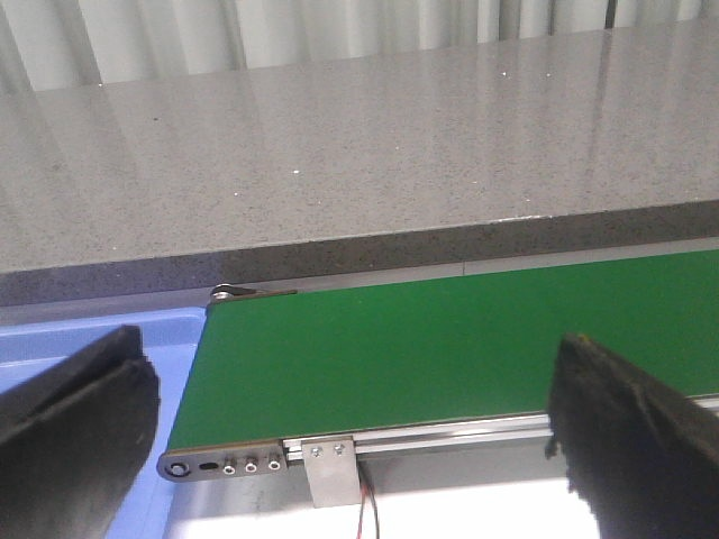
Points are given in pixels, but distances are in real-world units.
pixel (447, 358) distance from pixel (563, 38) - 83.0 centimetres
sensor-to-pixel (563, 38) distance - 101.6 centimetres
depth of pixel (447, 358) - 39.6 centimetres
